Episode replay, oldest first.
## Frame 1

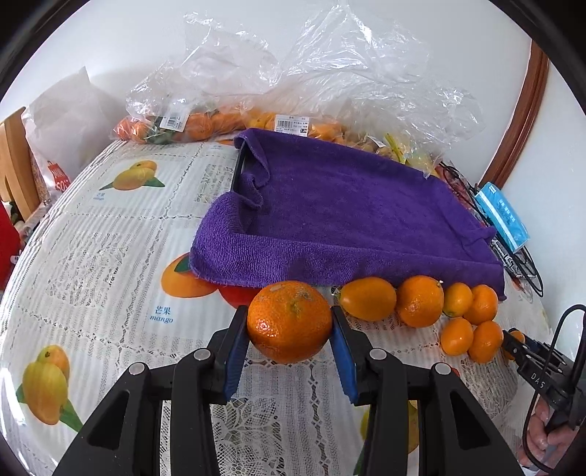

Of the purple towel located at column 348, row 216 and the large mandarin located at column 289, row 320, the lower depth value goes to the large mandarin.
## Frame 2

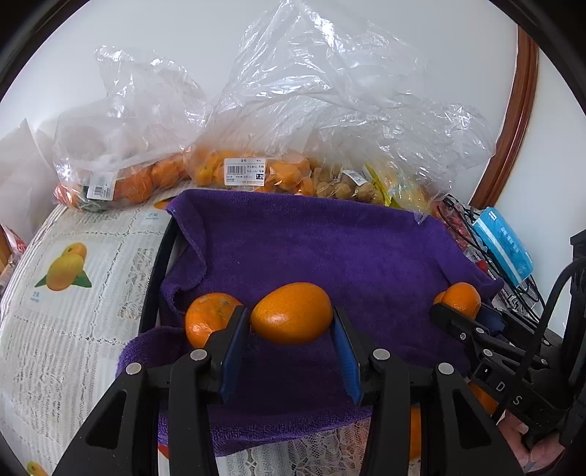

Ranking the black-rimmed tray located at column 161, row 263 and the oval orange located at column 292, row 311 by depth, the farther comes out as the black-rimmed tray.
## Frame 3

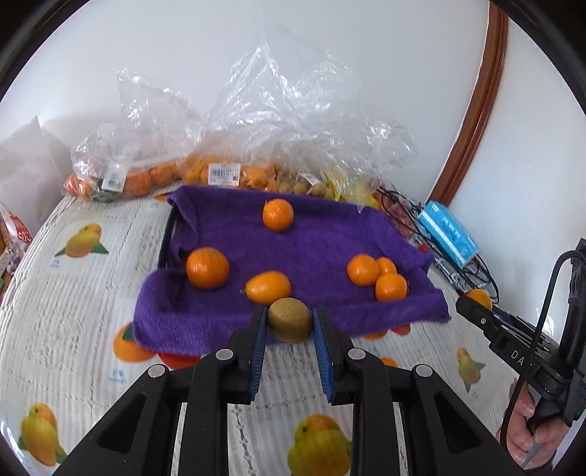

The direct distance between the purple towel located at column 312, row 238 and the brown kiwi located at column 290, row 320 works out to 225mm.
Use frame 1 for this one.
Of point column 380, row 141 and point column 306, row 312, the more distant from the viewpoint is point column 380, row 141.
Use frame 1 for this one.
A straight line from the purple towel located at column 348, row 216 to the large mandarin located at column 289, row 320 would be 166mm long.
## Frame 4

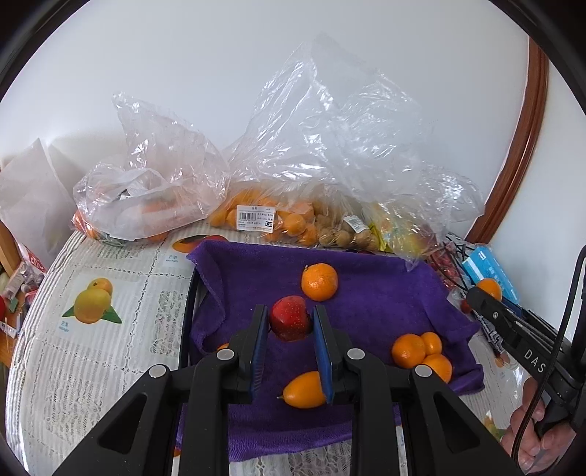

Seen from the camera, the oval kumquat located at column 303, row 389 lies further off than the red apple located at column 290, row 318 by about 49mm.
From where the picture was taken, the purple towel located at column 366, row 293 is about 290mm away.
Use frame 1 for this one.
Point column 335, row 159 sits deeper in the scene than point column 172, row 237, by 125mm.
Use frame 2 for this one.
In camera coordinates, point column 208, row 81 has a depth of 263mm.
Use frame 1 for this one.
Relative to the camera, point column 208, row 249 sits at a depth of 142mm.
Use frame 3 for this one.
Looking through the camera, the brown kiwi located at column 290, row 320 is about 105mm away.
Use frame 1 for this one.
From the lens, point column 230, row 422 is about 96mm away.
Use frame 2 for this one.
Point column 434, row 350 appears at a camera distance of 162mm.
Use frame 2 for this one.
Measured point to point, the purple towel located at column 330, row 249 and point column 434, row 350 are 148mm apart.
